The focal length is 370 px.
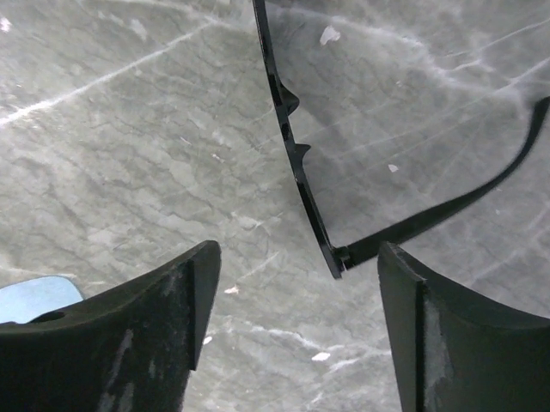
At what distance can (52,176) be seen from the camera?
195 mm

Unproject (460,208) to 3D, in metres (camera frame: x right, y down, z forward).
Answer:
(0.111, 0.001, 0.212)

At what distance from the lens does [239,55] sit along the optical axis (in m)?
0.178

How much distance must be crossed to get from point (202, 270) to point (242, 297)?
104mm

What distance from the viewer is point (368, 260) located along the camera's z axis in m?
0.222

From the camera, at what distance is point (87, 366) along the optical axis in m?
0.065

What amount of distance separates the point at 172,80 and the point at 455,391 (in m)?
0.170

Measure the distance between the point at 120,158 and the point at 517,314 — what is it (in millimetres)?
181

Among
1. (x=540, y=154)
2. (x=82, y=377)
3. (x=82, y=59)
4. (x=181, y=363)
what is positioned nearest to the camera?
(x=82, y=377)

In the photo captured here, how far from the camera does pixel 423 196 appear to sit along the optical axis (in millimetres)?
208

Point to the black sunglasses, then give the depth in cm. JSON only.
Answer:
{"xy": [296, 150], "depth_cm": 19.6}

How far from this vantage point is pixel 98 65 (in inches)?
7.01

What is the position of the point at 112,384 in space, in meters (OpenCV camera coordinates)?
(-0.030, 0.033, 0.073)

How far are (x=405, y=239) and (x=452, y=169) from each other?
0.049 metres

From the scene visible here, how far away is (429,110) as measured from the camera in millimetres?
191

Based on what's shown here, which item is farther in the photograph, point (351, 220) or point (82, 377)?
point (351, 220)

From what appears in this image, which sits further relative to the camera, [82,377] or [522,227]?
[522,227]

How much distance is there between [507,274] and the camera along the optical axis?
0.231 metres
